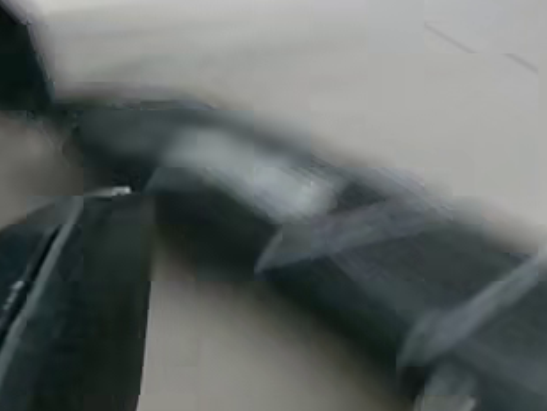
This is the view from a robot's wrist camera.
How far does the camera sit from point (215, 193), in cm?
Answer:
Roughly 23.1 centimetres.
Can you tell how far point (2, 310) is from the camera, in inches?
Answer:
Approximately 2.6 inches.
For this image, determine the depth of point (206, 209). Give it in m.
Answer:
It's 0.228 metres away.
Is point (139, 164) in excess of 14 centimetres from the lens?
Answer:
yes
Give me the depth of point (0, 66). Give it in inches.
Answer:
That's 10.6 inches.
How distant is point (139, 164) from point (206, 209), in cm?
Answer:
About 3.7 centimetres apart.
